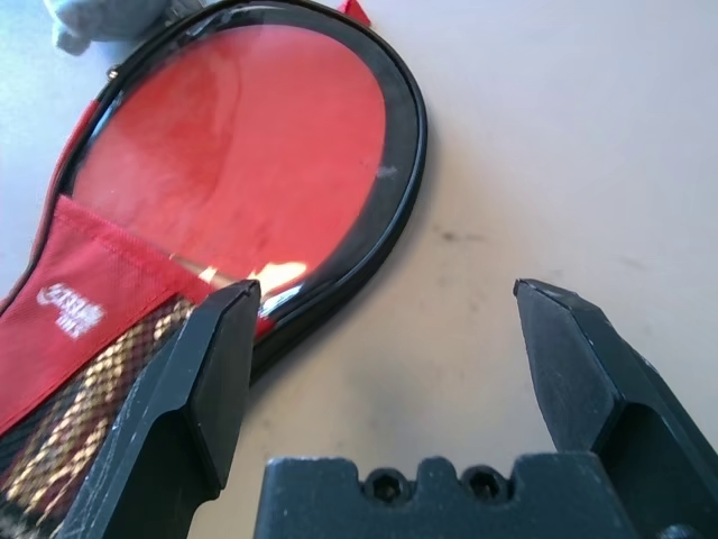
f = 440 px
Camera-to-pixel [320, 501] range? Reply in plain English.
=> The distance between the lens and pixel [320, 501] is 5.8 centimeters.
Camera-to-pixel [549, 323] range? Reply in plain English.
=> The distance between the lens and pixel [549, 323] is 10.4 centimeters.
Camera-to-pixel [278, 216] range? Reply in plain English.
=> The distance between the lens and pixel [278, 216] is 20.0 centimeters.
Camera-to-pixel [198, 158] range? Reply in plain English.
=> The distance between the lens and pixel [198, 158] is 21.5 centimeters.
